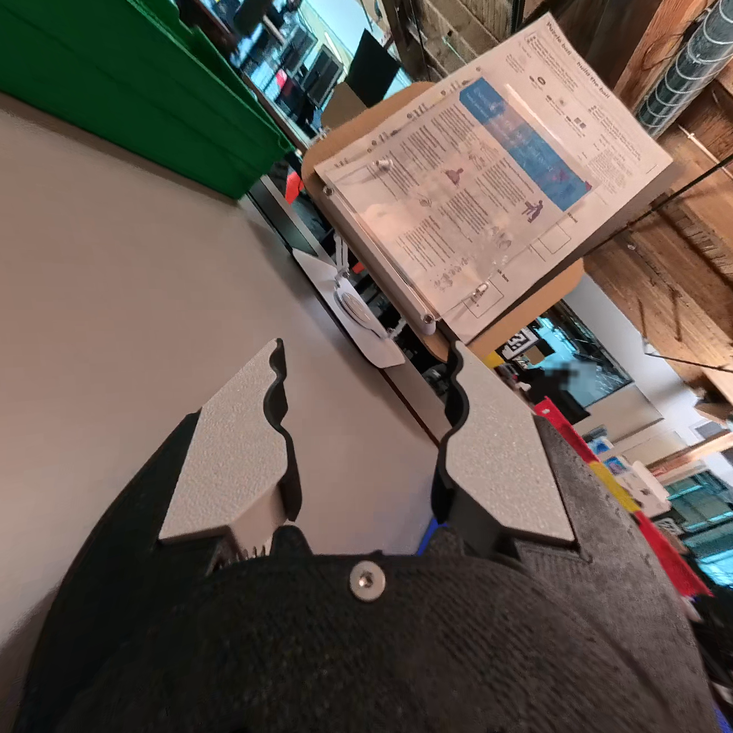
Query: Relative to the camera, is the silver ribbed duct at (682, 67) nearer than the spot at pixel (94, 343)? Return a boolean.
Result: false
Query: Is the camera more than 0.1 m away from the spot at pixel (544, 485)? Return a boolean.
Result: false
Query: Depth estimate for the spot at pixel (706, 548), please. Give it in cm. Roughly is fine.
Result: 467 cm
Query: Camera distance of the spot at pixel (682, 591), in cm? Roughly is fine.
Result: 141 cm
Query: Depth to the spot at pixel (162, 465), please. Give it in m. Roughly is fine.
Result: 0.07 m
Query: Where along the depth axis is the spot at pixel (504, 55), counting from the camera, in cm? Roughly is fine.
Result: 43 cm
